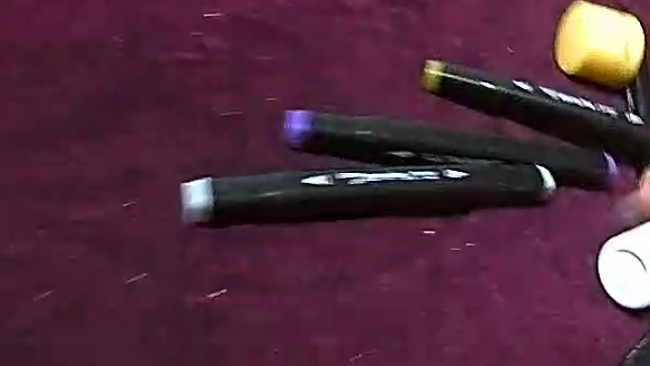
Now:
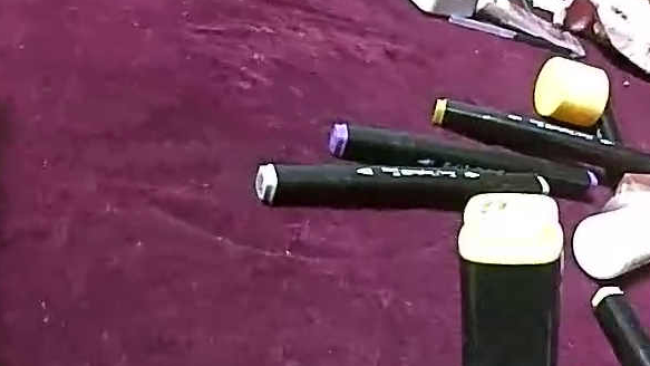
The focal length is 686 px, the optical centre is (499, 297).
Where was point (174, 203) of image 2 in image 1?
[91, 231]
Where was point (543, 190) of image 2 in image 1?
[546, 185]
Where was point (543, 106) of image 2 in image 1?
[565, 60]
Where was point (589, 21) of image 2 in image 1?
out of view
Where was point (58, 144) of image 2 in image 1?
out of view
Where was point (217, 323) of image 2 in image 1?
out of view
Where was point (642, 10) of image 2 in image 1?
out of view
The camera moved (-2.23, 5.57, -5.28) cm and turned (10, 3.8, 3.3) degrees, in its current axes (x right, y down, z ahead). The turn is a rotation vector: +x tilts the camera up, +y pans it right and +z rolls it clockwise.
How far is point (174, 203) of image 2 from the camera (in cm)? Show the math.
In image 1: (91, 231)
Lens distortion: too large to triangulate
Estimated depth ≈ 23.9 cm
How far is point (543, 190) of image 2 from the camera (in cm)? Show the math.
In image 1: (546, 185)
Lens distortion: small
With the camera's turn undone = (546, 185) rotated by (-10, -3.8, -3.3) degrees = (497, 305)
Disparity in y = 305 − 190 = 115 px
Pixels from centre = 305 − 297 = 8 px
Depth = (focal length × move down − pixels from centre × move ahead) / disparity = (686 × 5.57 − 8 × (-5.28)) / 115 = (3821.02 − (-42.24)) / 115 = 3863.26 / 115 = 33.6 cm
